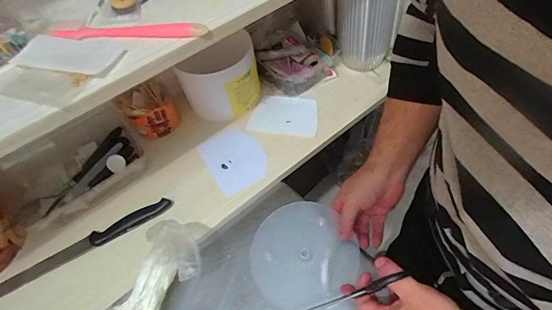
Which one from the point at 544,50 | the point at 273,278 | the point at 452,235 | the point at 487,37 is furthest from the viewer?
the point at 273,278

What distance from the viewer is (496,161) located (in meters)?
0.247

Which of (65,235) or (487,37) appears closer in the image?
(487,37)

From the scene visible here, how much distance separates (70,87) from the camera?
362mm

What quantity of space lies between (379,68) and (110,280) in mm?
607

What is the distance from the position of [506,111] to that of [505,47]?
0.139 ft

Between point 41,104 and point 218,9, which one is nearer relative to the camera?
point 41,104

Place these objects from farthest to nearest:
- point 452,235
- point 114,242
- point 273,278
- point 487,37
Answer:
point 114,242 → point 273,278 → point 452,235 → point 487,37

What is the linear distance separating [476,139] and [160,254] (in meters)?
0.397

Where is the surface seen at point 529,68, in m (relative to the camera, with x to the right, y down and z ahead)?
(0.147, -0.050, 0.191)

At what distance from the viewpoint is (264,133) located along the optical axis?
25.56 inches

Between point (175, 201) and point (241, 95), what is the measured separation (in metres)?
0.216

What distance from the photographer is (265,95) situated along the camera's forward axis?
2.316 feet

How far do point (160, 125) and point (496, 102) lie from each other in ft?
1.808

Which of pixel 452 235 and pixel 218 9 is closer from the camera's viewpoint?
pixel 452 235

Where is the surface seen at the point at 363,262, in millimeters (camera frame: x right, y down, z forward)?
(124, 151, 488)

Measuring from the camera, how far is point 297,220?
0.521 metres

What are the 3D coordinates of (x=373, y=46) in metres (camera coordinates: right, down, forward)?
(0.186, -0.206, 0.655)

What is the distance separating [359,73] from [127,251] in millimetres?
531

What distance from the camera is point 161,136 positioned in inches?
26.26

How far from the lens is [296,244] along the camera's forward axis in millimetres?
507

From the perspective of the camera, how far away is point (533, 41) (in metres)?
0.182

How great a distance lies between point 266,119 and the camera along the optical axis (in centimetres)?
67.0
